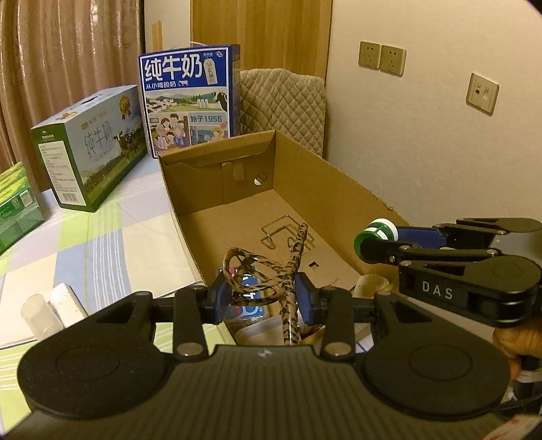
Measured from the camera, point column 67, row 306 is 25.8cm away.
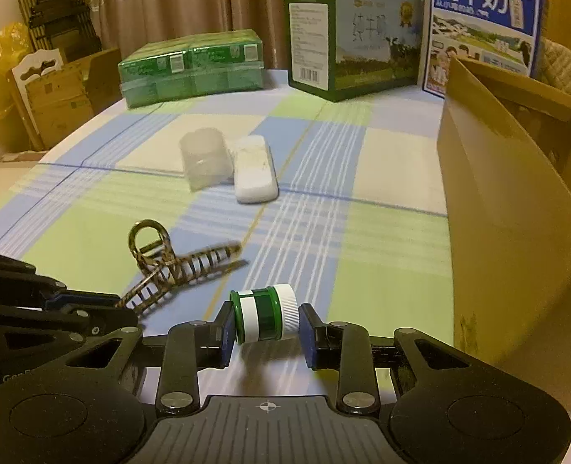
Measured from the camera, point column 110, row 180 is 32.7cm away.
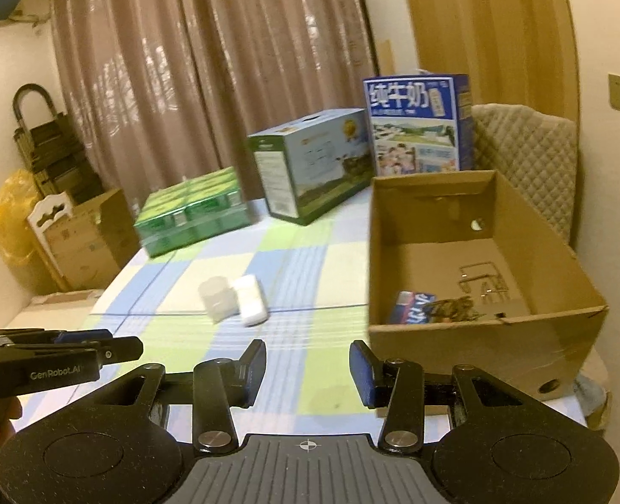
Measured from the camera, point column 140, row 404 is 6.2cm away.
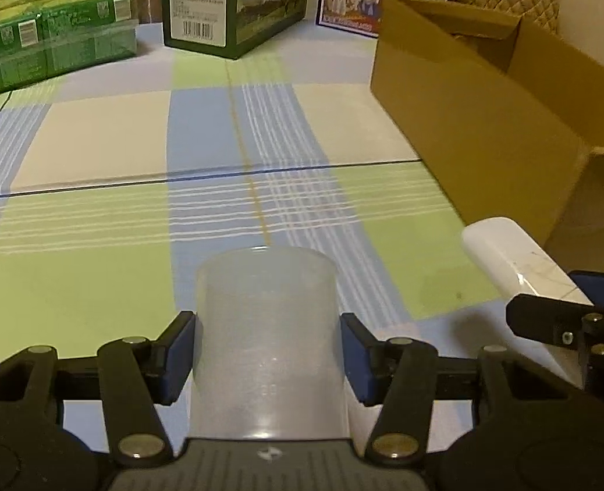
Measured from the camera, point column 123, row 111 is 42.6cm away.
